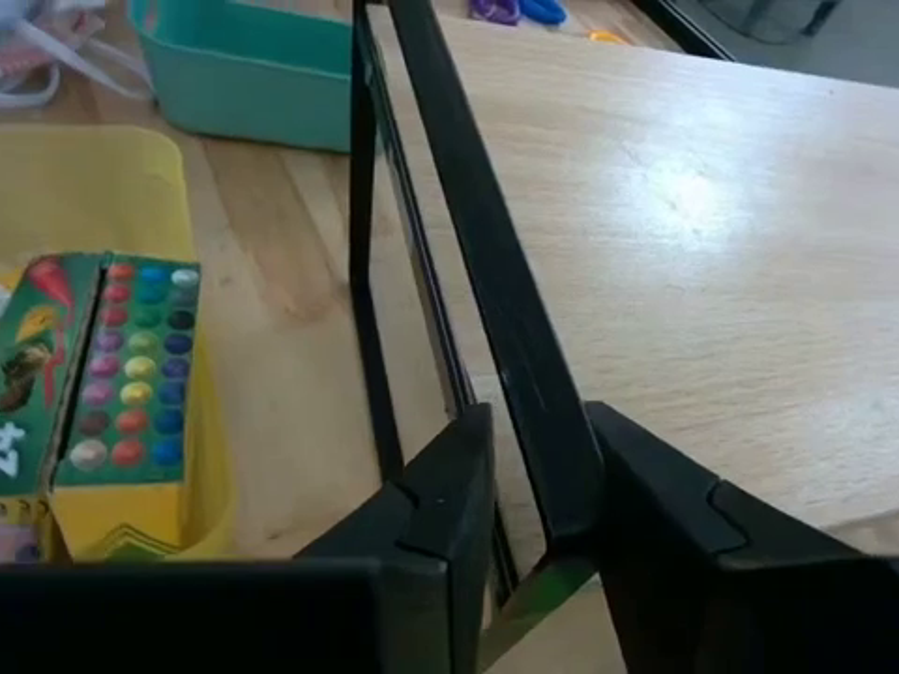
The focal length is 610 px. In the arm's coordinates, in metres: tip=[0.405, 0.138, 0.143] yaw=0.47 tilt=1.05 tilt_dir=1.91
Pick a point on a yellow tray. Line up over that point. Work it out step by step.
Yellow tray: pixel (14, 193)
Going straight down, the gripper lands at: (548, 439)
Error right in the image ≈ -0.190 m
Error up in the image ≈ 0.151 m
Image right, in the arm's axes = (cos(yaw), sin(yaw)) = (cos(0.47), sin(0.47)) = (0.892, 0.453)
Image up, in the arm's axes = (-sin(yaw), cos(yaw)) = (-0.453, 0.892)
Move = error right × image right + error up × image up = -0.190 × (0.892, 0.453) + 0.151 × (-0.453, 0.892) = (-0.238, 0.049) m
Target = tip + move = (0.405, 0.138) + (-0.238, 0.049) = (0.167, 0.187) m
Length of the move = √((-0.238)² + 0.049²) = 0.243 m
Lined up already (within 0.02 m)? 0.243 ≥ 0.02, so no
